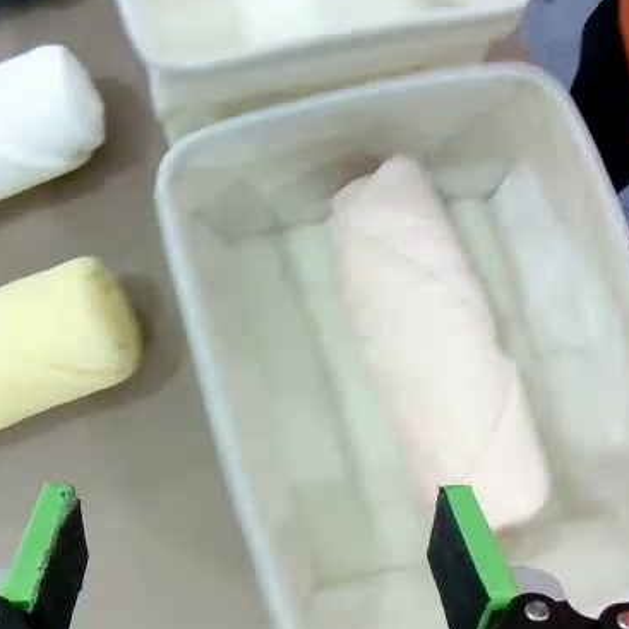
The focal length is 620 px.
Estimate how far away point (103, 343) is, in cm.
34.1
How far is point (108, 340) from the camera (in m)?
0.343
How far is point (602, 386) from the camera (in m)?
0.315
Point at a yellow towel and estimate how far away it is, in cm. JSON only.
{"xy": [50, 340], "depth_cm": 33.1}
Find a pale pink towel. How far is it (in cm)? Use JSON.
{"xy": [449, 386], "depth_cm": 32.3}
